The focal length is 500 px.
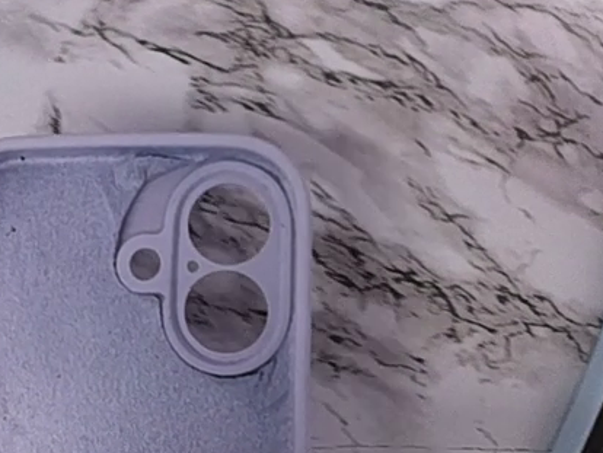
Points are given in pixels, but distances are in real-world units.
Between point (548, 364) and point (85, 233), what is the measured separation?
0.400 feet

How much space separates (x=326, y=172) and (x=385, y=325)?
41mm

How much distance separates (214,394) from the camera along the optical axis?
10.3 centimetres

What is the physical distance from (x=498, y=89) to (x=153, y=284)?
103mm

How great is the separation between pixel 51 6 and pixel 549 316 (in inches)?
6.67

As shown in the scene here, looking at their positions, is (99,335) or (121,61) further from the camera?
(121,61)

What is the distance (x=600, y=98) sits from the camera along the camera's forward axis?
130 mm

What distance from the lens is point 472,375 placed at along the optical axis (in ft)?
0.40

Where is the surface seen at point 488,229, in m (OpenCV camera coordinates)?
(0.049, 0.000, 0.125)

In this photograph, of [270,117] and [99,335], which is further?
[270,117]

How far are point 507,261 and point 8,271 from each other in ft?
0.41

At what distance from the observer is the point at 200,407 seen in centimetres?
10.3

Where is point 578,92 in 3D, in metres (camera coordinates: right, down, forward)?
(0.082, -0.040, 0.130)

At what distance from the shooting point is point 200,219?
123 millimetres

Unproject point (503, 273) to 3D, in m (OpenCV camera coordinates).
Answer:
(0.053, 0.012, 0.124)

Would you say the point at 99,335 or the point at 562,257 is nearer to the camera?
the point at 99,335

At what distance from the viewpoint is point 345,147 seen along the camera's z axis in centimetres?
12.7

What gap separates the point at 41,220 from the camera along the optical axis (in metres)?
0.11

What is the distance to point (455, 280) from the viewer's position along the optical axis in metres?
0.12

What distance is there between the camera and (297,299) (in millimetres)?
102

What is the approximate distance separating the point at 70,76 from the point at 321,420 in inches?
4.54
